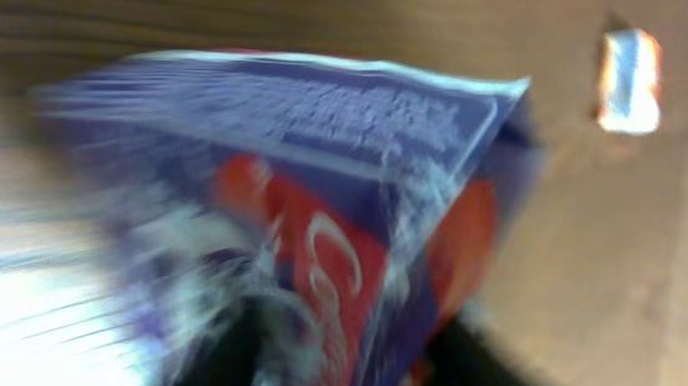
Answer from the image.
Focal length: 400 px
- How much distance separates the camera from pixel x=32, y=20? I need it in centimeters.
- roughly 11.5 cm
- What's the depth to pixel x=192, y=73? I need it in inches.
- roughly 5.5 in
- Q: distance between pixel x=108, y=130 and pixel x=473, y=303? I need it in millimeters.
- roughly 242 mm
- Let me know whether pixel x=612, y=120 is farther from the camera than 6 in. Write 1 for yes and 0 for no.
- 1
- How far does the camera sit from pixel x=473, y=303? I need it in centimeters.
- roughly 27.6 cm
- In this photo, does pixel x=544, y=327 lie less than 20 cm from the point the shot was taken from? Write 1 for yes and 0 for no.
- 0
